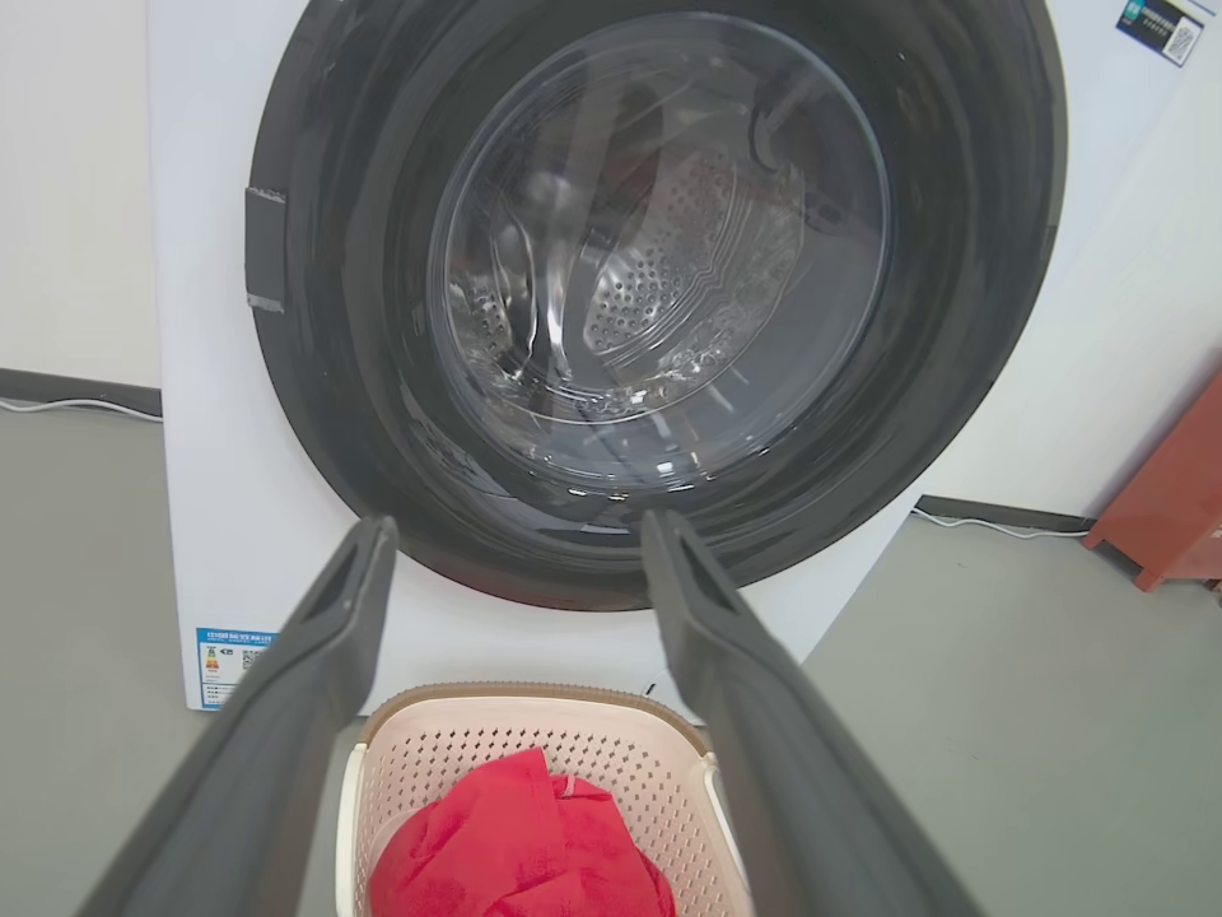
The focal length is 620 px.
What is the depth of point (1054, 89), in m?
0.315
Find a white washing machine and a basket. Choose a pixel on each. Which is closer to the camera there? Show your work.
White washing machine: pixel (606, 252), depth ≈ 39.2 cm
Basket: pixel (447, 727), depth ≈ 46.9 cm
Depths: 39.2 < 46.9
Closer: white washing machine
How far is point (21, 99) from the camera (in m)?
0.710
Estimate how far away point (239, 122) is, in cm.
29.7
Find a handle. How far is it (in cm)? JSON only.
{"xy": [838, 851], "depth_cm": 5.2}
